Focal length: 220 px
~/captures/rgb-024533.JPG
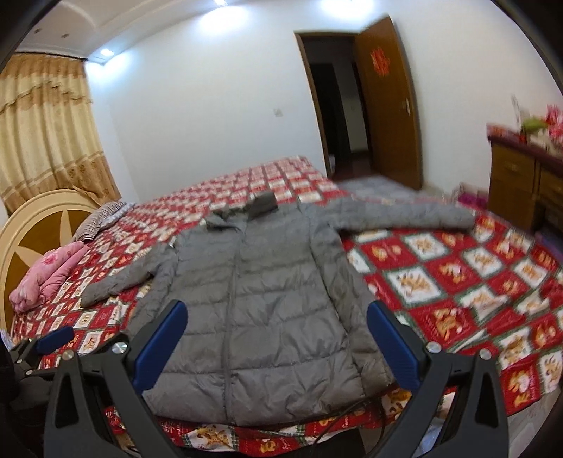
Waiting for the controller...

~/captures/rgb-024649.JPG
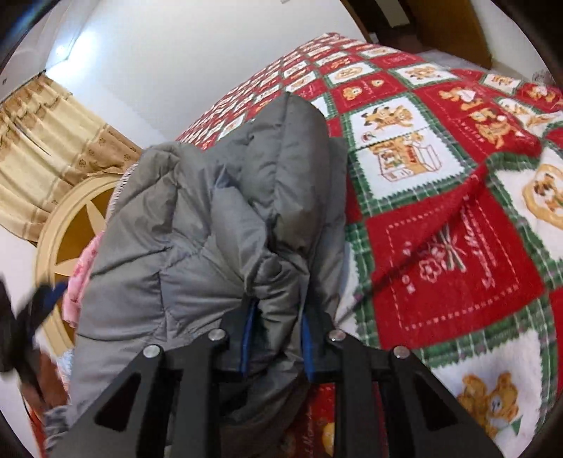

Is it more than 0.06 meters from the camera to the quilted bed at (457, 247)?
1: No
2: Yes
2

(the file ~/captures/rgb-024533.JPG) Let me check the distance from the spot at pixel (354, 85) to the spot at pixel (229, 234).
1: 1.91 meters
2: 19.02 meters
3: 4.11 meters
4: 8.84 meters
3

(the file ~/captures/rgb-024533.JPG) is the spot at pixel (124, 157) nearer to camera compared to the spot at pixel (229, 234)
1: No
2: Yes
1

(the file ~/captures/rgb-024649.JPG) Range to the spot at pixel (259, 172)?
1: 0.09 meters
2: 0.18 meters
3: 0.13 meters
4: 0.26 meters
3

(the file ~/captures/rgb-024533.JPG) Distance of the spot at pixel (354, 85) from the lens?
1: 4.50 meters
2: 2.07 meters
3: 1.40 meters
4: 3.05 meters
4

